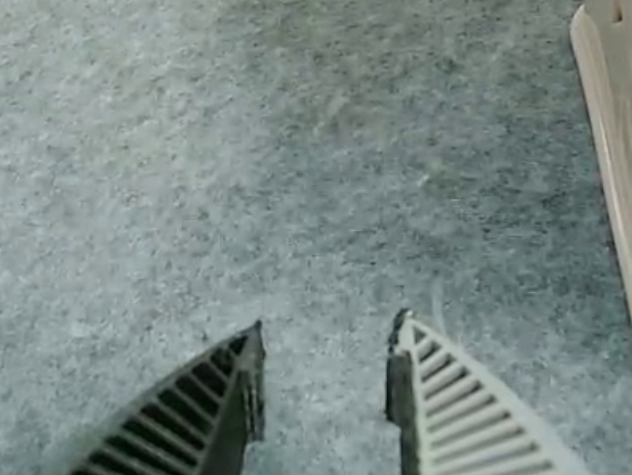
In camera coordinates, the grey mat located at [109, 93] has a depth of 11 inches.
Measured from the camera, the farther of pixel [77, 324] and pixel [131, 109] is pixel [131, 109].
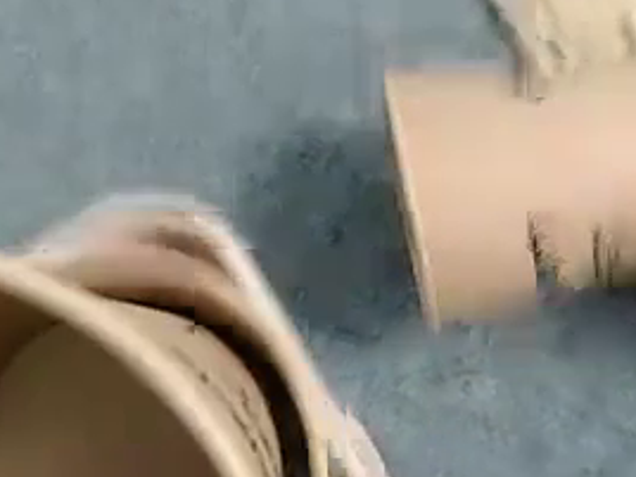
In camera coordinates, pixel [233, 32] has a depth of 14 inches.
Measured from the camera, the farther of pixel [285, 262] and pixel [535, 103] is pixel [285, 262].
